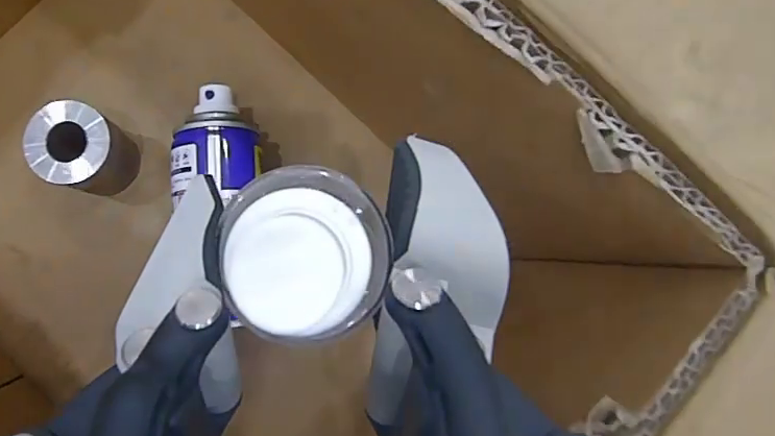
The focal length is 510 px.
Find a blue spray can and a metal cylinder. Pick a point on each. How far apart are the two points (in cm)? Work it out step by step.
Blue spray can: at (215, 139), depth: about 23.7 cm
Metal cylinder: at (77, 146), depth: about 23.8 cm
Offset in the image plane: about 6.5 cm
Depth offset = 23.8 - 23.7 = 0.1 cm
Total distance = sqrt(offset in the image plane^2 + depth offset^2) = sqrt(6.5^2 + 0.1^2) = 6.5 cm
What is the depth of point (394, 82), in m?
0.205
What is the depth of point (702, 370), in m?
0.122
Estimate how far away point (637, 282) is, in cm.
16.2
